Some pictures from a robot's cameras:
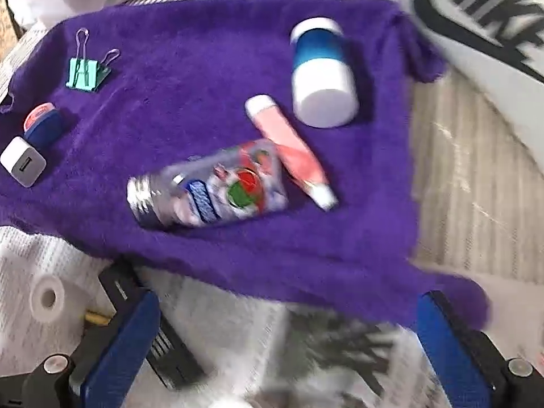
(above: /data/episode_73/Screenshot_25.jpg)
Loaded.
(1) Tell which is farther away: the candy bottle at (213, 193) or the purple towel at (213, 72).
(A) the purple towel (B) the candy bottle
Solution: (A)
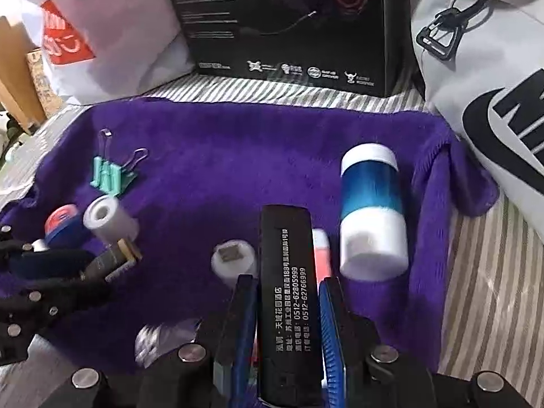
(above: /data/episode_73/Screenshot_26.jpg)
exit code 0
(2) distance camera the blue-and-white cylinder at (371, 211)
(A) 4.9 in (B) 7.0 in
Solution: (B)
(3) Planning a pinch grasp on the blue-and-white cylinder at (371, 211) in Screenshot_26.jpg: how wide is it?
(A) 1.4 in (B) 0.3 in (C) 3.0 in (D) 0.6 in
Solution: (A)
